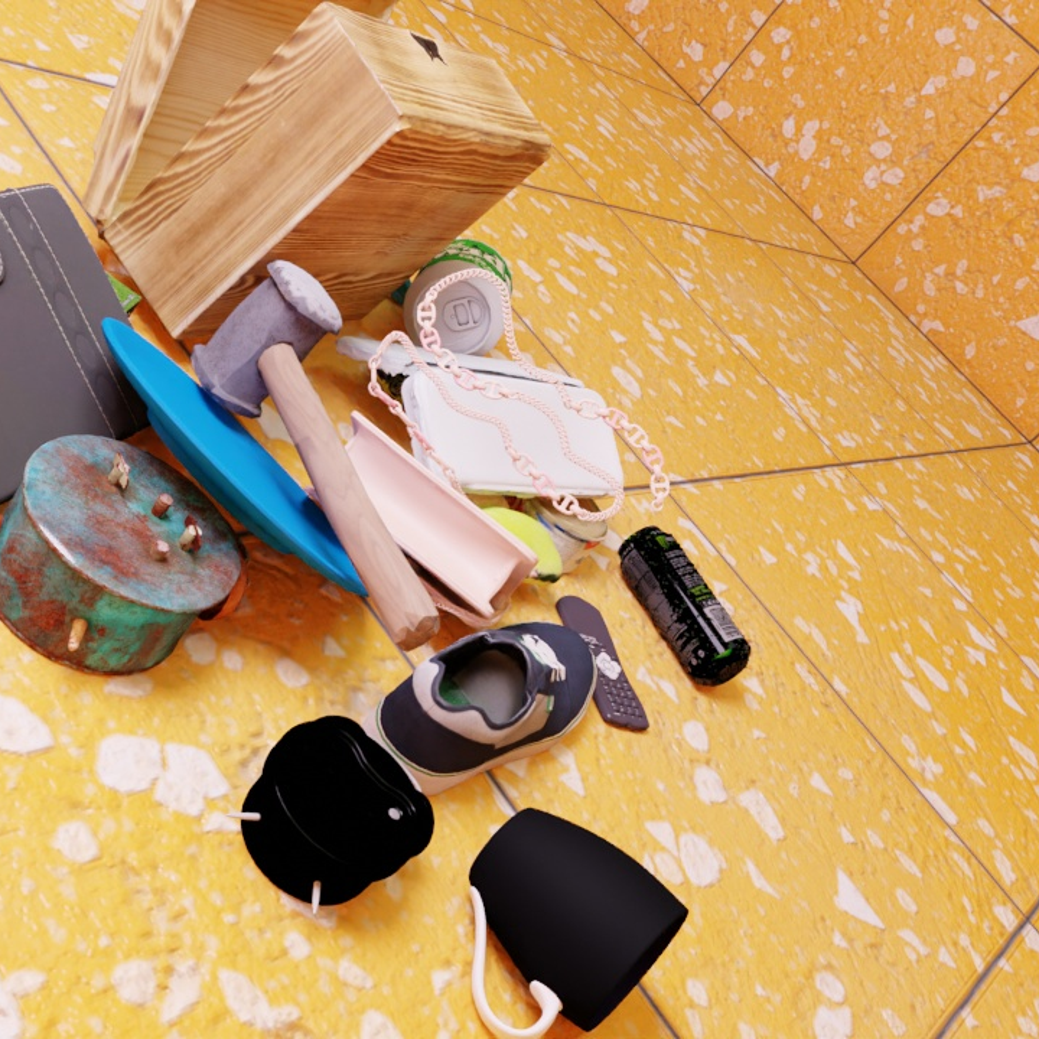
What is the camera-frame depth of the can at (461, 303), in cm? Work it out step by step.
Edge pixels: (458, 238), (458, 353)
Physical size parallel to the image plane ≈ 10.1 cm
Size in pixels = 353 - 238 = 115 px
Focal length ≈ 1320 px
Depth = focal length * physical size / size in pixels = 1320 * 10.1 / 115 = 115.9 cm
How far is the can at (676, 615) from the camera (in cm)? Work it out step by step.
Edge pixels: (633, 533), (732, 679)
Physical size parallel to the image plane ≈ 14.2 cm
Size in pixels = sqrt((732 - 633)^2 + (679 - 533)^2) = 176 px
Depth = focal length * physical size / size in pixels = 1320 * 14.2 / 176 = 106.5 cm
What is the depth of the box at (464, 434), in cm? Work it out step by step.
Edge pixels: (337, 349), (594, 391)
Physical size parallel to the image plane ≈ 20.0 cm
Size in pixels = sqrt((594 - 337)^2 + (391 - 349)^2) = 260 px
Depth = focal length * physical size / size in pixels = 1320 * 20.0 / 260 = 101.5 cm
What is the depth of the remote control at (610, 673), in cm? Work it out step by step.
Edge pixels: (570, 596), (630, 730)
Physical size parallel to the image plane ≈ 10.9 cm
Size in pixels = sqrt((630 - 570)^2 + (730 - 596)^2) = 147 px
Depth = focal length * physical size / size in pixels = 1320 * 10.9 / 147 = 97.9 cm
